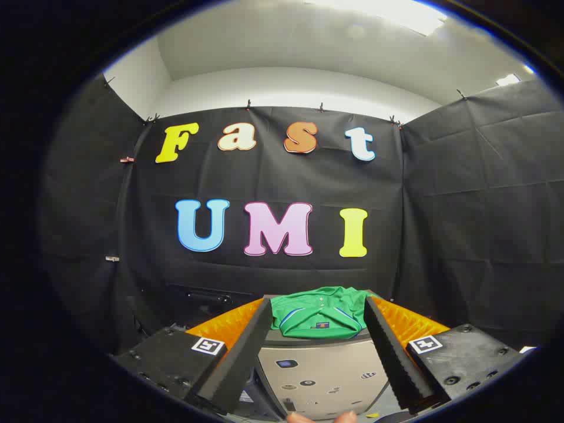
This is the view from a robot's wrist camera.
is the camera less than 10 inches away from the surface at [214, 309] no
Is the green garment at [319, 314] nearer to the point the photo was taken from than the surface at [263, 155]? yes
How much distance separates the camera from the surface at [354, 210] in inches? approx. 38.3 inches
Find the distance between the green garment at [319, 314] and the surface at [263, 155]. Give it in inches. approx. 37.2 inches
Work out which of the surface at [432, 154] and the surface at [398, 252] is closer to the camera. the surface at [432, 154]
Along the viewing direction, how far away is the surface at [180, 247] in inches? approx. 36.9 inches
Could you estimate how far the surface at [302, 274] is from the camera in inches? approx. 36.3 inches
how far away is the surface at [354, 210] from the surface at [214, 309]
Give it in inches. approx. 33.7 inches
